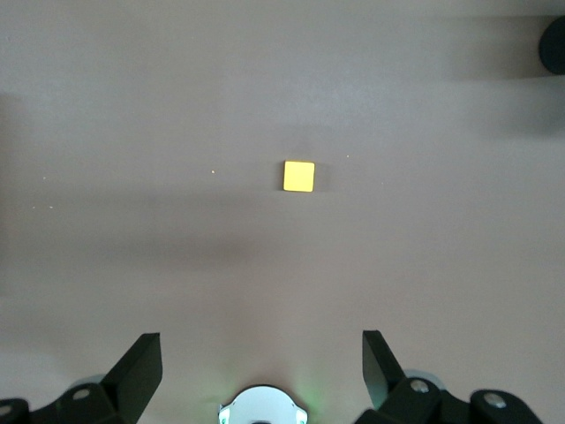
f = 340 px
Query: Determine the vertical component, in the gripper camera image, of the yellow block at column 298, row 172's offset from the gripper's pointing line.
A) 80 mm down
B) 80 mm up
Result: B
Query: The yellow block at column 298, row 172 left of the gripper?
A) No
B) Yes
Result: A
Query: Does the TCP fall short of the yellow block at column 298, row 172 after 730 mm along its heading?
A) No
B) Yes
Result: A
